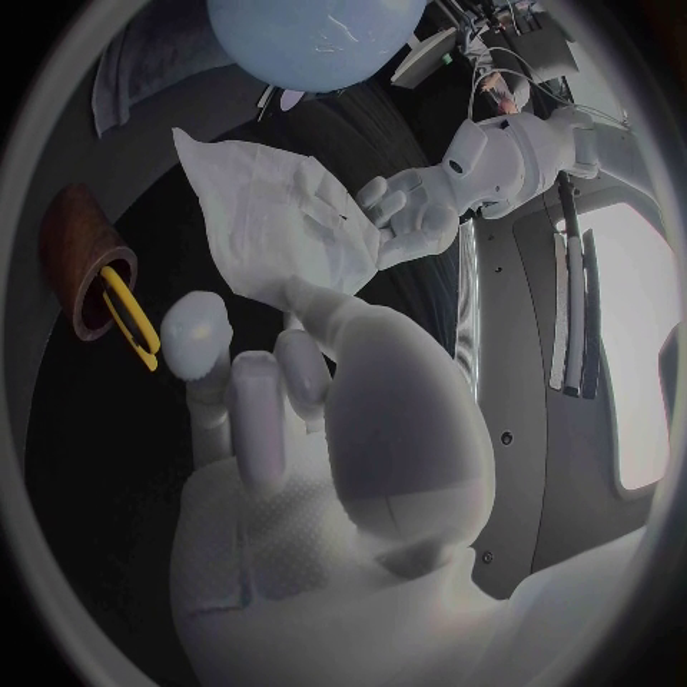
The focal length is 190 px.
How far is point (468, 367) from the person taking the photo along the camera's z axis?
1518mm
